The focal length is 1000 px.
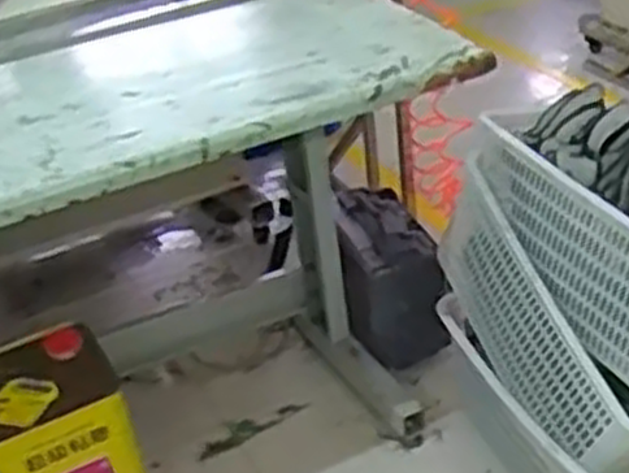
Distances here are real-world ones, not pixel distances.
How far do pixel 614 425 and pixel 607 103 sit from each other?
552mm

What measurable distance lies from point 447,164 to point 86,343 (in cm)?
98.9

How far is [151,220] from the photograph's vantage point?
2519mm

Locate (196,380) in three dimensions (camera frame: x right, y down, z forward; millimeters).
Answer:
(-233, 285, 1980)

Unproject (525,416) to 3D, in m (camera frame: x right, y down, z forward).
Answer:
(0.329, 0.281, 1.548)

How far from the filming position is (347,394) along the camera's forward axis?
6.232ft

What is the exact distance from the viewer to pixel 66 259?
7.837 feet

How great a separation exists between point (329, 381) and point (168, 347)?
0.324m

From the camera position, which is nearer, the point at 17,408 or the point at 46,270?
the point at 17,408

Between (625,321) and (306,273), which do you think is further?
(306,273)

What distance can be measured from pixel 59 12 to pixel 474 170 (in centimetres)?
84.0

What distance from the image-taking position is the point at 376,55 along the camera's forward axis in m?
1.650

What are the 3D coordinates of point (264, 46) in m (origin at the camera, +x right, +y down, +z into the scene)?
(-0.083, -0.318, 1.674)

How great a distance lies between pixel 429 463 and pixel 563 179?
1.941 ft

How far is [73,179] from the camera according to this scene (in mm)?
1347

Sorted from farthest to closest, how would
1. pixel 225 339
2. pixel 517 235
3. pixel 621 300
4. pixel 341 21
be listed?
1. pixel 225 339
2. pixel 341 21
3. pixel 517 235
4. pixel 621 300

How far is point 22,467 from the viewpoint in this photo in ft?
4.835

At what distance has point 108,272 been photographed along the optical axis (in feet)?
7.995

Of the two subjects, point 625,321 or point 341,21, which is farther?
point 341,21

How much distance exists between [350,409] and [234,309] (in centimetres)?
29.4

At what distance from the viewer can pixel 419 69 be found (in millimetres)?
1546

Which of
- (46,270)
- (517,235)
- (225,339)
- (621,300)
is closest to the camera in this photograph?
(621,300)

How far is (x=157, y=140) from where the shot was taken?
1404 mm
